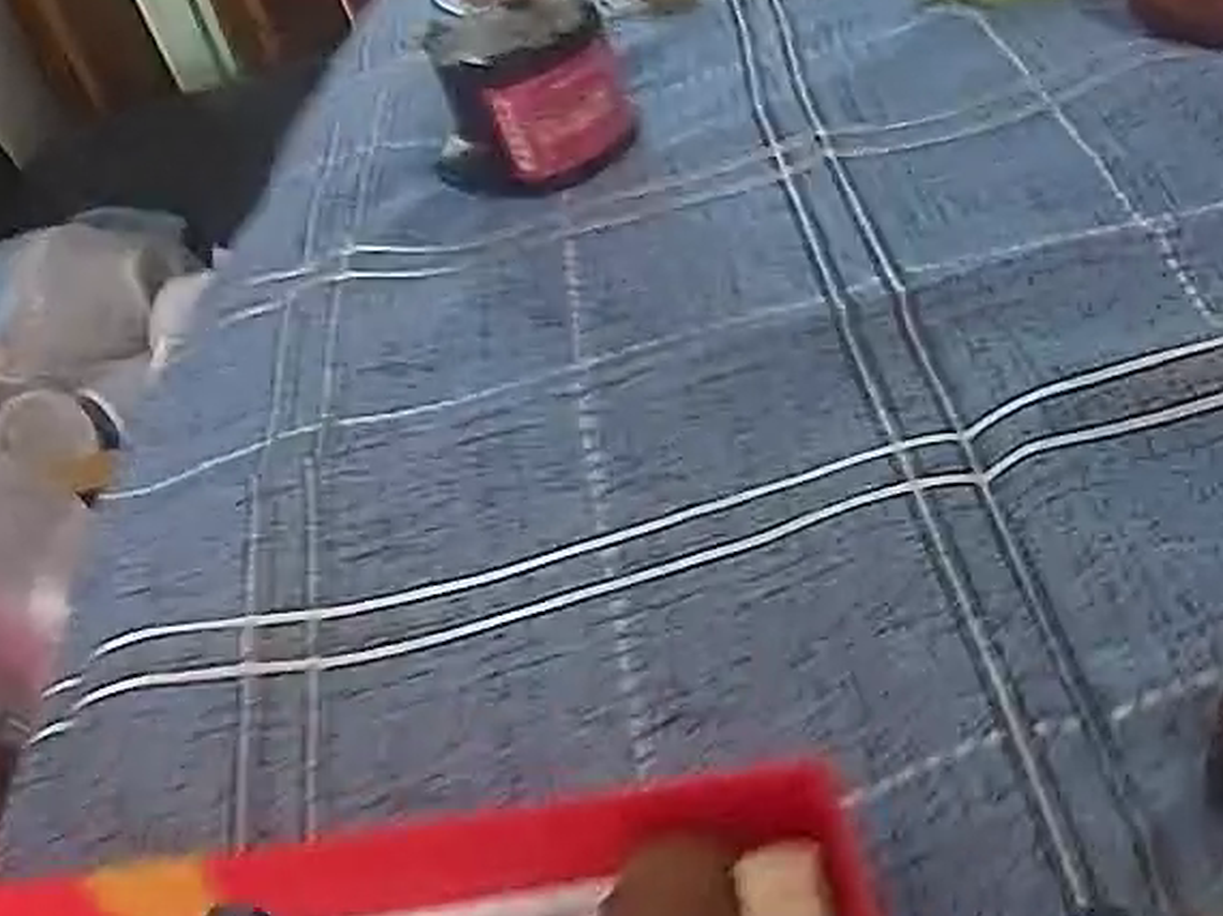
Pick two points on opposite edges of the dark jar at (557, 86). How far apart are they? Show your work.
Real size ≈ 5.7 cm
Edge pixels: (450, 121), (620, 66)
Size in the image = √((620 − 450)² + (121 − 66)²) = 179 px
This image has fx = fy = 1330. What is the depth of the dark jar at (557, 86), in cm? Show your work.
Distance = focal length × real size / size in the image = 1330 × 5.7 / 179 = 42.4 cm
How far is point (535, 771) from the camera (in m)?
0.261
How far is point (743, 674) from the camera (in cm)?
26.5
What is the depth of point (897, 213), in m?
0.361
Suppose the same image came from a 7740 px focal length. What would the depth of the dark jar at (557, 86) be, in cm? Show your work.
Distance = focal length × real size / size in the image = 7740 × 5.7 / 179 = 246.5 cm
